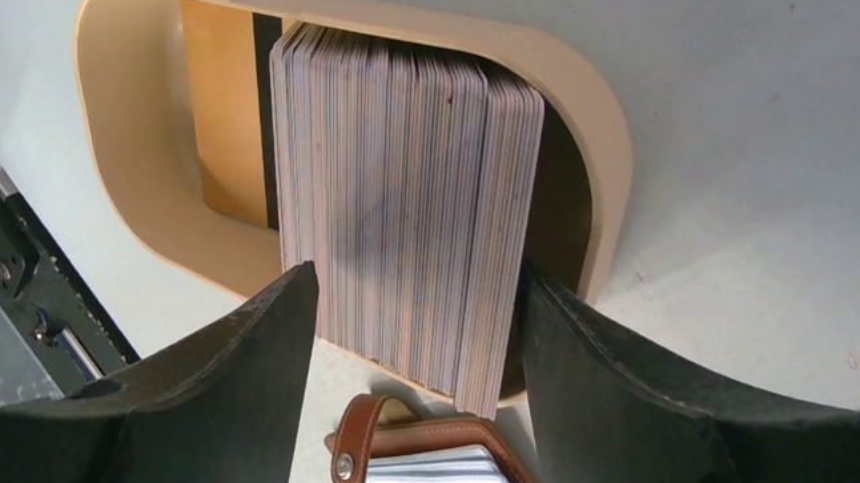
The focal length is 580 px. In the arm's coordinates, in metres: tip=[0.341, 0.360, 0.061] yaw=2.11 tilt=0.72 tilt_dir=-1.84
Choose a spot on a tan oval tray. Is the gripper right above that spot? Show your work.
Tan oval tray: at (598, 117)
Going straight down, the gripper lands at: (415, 275)
Error right in the image ≈ 0.037 m
Error up in the image ≈ 0.043 m
Image right, in the arm's axes = (cos(yaw), sin(yaw)) = (cos(2.11), sin(2.11)) = (-0.513, 0.858)
Image up, in the arm's axes = (-sin(yaw), cos(yaw)) = (-0.858, -0.513)
Move = error right × image right + error up × image up = 0.037 × (-0.513, 0.858) + 0.043 × (-0.858, -0.513) = (-0.056, 0.010) m
Goal = tip + move = (0.341, 0.360) + (-0.056, 0.010) = (0.285, 0.370) m
Length of the move = √((-0.056)² + 0.010²) = 0.057 m
Lined up (within 0.02 m)? 0.057 ≥ 0.02, so no
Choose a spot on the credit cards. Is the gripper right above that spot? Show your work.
Credit cards: at (405, 185)
Going straight down, the gripper lands at: (415, 275)
Error right in the image ≈ 0.001 m
Error up in the image ≈ 0.026 m
Image right, in the arm's axes = (cos(yaw), sin(yaw)) = (cos(2.11), sin(2.11)) = (-0.513, 0.858)
Image up, in the arm's axes = (-sin(yaw), cos(yaw)) = (-0.858, -0.513)
Move = error right × image right + error up × image up = 0.001 × (-0.513, 0.858) + 0.026 × (-0.858, -0.513) = (-0.023, -0.012) m
Goal = tip + move = (0.341, 0.360) + (-0.023, -0.012) = (0.318, 0.348) m
Length of the move = √((-0.023)² + (-0.012)²) = 0.026 m
Lined up (within 0.02 m)? 0.026 ≥ 0.02, so no
